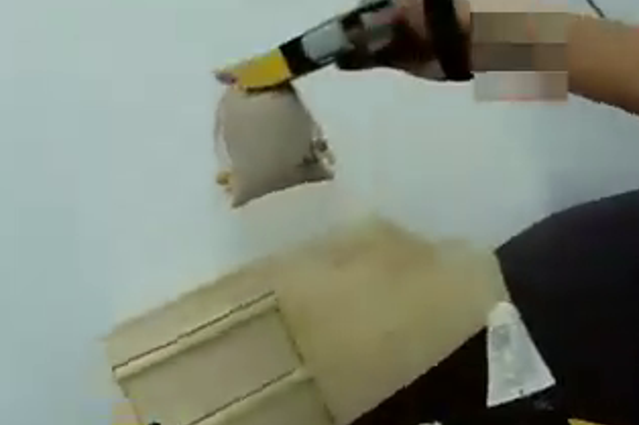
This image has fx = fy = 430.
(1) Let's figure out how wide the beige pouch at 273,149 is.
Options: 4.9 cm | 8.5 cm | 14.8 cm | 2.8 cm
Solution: 8.5 cm
